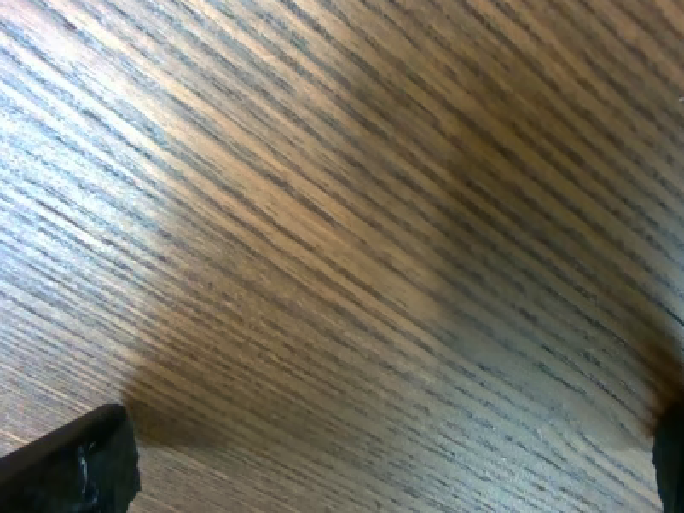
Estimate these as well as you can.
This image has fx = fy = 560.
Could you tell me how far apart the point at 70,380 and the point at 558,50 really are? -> approx. 3.8 inches
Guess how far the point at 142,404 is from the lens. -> approx. 4.1 inches
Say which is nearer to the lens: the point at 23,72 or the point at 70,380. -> the point at 23,72
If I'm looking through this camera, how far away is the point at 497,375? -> approx. 3.6 inches
